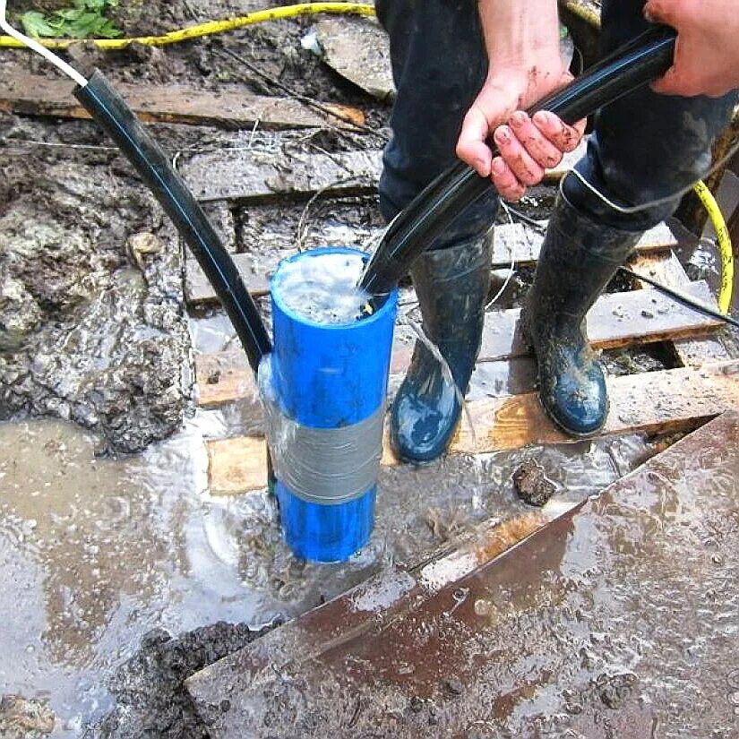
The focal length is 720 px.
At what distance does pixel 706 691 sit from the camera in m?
1.30

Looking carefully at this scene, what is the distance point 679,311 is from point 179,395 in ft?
4.95

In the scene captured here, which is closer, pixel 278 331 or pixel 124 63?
pixel 278 331

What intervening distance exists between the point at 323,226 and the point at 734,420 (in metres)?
1.43

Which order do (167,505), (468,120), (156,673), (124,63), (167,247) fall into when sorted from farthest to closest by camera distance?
(124,63) → (167,247) → (167,505) → (156,673) → (468,120)

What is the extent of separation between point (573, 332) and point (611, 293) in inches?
18.7

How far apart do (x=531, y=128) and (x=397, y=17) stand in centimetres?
50

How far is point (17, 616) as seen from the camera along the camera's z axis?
5.14 ft

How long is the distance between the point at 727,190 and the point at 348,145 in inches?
62.4

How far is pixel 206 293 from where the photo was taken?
7.04 feet

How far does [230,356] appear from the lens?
203 cm

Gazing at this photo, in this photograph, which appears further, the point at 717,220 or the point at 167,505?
the point at 717,220

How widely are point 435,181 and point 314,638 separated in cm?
85

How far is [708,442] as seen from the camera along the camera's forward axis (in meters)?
1.65

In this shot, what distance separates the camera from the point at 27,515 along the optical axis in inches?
67.6

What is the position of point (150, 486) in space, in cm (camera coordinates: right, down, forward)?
(-55, 29, 179)

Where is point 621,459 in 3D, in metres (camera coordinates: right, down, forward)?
(0.67, 0.24, 1.92)

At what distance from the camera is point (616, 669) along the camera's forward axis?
1319mm

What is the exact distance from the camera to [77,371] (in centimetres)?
197

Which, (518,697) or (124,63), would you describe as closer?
(518,697)

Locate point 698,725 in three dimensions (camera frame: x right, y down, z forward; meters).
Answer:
(0.57, 0.62, 1.26)

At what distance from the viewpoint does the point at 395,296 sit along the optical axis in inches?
47.2

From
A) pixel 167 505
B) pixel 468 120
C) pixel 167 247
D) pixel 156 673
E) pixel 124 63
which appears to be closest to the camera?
pixel 468 120
